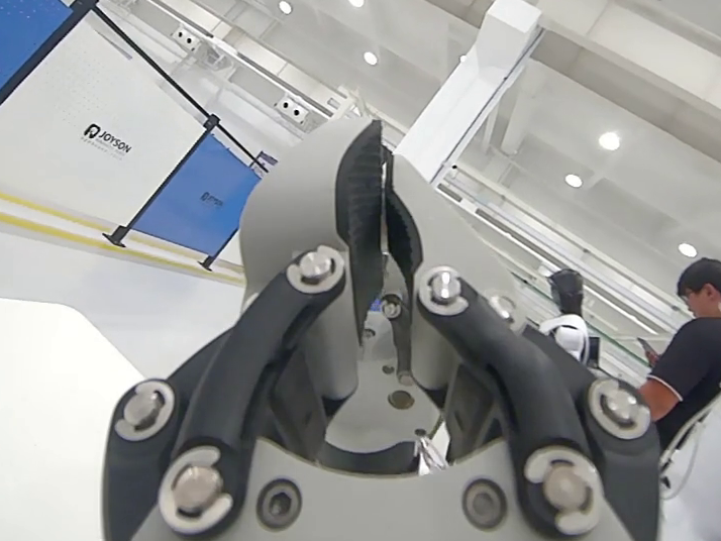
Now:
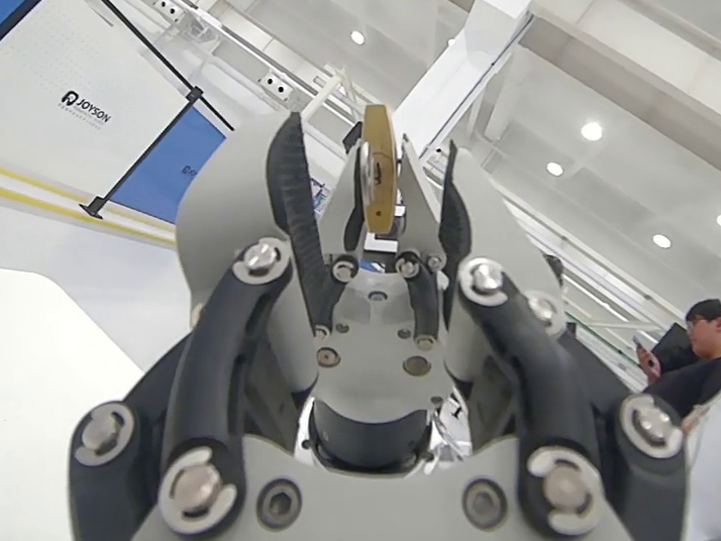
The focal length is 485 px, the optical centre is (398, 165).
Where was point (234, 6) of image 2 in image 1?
[249, 33]
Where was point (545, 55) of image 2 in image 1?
[558, 66]
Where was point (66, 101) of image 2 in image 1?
[88, 134]
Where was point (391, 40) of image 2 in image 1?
[403, 59]
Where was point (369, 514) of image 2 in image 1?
on the gripper
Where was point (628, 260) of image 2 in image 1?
[653, 271]
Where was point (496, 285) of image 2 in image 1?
moved
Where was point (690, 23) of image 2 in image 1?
[702, 28]
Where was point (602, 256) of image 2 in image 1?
[626, 267]
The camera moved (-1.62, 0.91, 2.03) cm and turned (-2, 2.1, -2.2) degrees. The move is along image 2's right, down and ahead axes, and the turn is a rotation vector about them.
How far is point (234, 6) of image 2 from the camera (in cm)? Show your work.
Same point in image 1: (249, 33)
Lens distortion: small
Without the rotation = (249, 33) rotated by (2, -2.1, 2.2) degrees = (233, 7)
Shift in x = 233 − 234 = -1 px, too small to triangulate
Estimated depth ≈ 740.3 cm
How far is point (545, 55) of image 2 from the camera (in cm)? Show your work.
Same point in image 1: (558, 66)
Lens distortion: small
Without the rotation = (558, 66) rotated by (2, -2.1, 2.2) degrees = (544, 55)
Shift in x = 544 − 545 = -1 px, too small to triangulate
Estimated depth ≈ 556.9 cm
